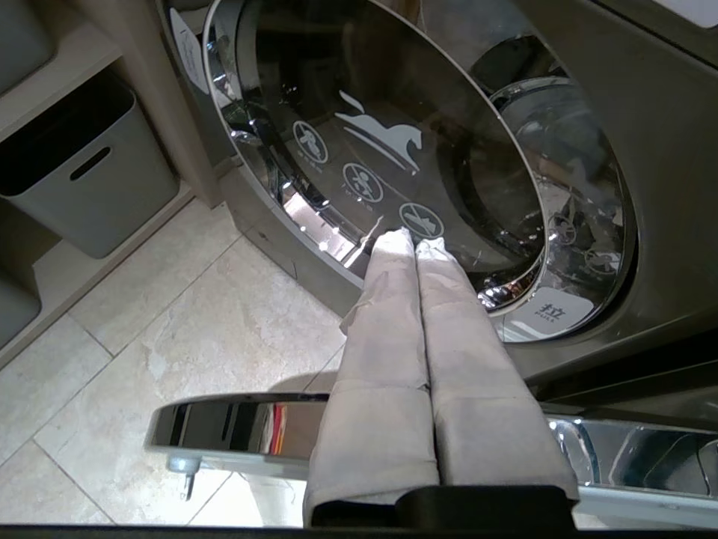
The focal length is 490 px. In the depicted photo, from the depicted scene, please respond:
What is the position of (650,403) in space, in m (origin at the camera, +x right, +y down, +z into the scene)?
(0.317, 0.146, 0.514)

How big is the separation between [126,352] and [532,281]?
35.45 inches

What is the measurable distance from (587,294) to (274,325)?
76.8cm

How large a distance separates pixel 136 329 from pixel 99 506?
1.158 feet

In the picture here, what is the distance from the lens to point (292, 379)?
1028mm

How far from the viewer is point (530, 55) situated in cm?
27.3

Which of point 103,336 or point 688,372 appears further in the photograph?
point 103,336

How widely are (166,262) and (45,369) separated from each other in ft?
1.083

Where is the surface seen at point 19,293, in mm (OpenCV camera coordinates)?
(-676, 49, 966)

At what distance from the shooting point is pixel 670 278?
33.8 centimetres

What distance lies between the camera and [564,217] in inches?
14.33

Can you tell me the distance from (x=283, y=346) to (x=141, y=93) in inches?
21.93

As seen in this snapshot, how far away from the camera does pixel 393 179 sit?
0.507 metres

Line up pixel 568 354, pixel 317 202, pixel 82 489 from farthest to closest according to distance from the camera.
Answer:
pixel 82 489, pixel 317 202, pixel 568 354

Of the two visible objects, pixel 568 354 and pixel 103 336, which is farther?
pixel 103 336

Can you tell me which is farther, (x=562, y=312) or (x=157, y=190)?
(x=157, y=190)

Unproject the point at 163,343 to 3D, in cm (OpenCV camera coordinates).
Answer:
(-42.3, 16.1, 104.8)

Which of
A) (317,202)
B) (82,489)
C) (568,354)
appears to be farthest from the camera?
(82,489)

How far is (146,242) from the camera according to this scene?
1136mm

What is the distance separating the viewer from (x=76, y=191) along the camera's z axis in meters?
0.863

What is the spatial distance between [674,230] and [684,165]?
0.058 m

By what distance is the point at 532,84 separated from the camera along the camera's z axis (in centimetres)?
28.9

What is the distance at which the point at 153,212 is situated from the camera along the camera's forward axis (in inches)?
43.07
